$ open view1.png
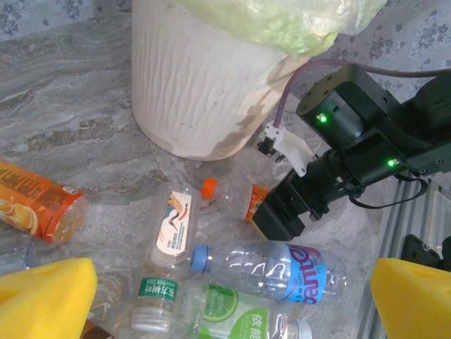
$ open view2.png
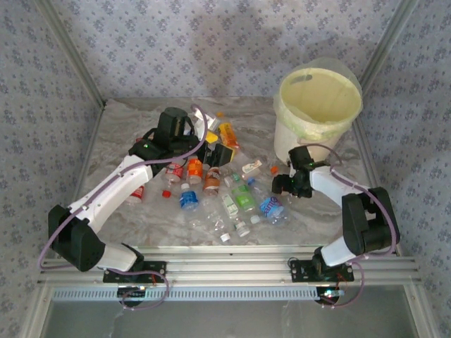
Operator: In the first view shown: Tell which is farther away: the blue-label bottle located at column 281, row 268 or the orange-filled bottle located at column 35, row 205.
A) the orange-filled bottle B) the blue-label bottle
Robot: B)
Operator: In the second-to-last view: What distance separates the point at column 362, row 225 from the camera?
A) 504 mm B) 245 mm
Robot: A)
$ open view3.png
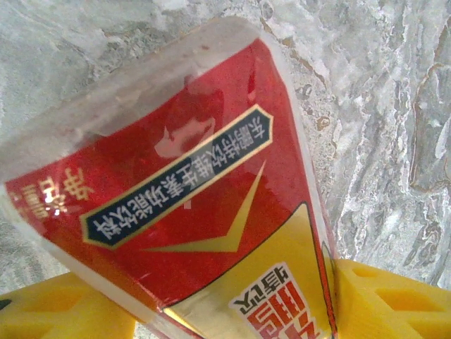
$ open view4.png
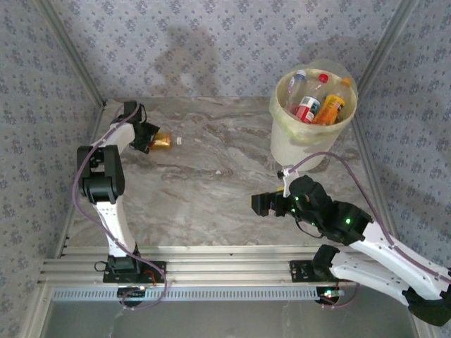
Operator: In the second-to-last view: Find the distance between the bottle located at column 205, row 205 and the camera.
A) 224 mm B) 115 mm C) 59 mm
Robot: C)
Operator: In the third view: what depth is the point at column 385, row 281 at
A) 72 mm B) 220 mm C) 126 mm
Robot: A)
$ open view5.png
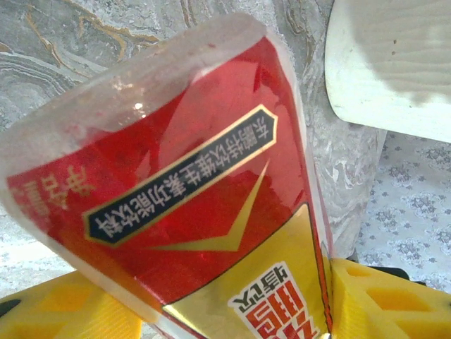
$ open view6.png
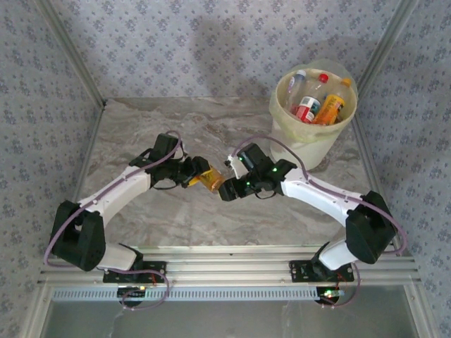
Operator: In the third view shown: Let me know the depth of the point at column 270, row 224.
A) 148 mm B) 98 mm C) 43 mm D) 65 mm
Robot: D)
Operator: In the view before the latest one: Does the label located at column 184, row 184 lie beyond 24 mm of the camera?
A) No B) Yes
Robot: B)
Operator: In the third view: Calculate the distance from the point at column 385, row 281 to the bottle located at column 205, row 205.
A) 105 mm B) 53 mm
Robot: B)
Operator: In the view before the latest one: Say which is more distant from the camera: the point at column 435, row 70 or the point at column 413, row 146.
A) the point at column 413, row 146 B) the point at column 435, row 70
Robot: A)
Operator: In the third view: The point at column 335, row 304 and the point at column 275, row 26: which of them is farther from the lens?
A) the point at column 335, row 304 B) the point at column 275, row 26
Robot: B)
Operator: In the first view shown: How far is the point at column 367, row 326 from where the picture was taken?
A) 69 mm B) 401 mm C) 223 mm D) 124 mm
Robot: B)
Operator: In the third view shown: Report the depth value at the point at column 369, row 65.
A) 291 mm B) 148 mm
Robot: B)
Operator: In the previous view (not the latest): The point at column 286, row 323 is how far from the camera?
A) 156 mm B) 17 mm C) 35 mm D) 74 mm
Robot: D)
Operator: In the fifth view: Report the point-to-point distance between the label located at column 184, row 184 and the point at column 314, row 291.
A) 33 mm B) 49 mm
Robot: B)
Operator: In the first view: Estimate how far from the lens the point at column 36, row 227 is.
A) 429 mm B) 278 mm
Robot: B)
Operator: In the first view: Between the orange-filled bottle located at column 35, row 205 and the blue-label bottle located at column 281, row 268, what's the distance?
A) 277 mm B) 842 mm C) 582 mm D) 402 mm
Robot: A)
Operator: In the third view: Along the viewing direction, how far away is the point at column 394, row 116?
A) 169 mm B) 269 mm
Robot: A)
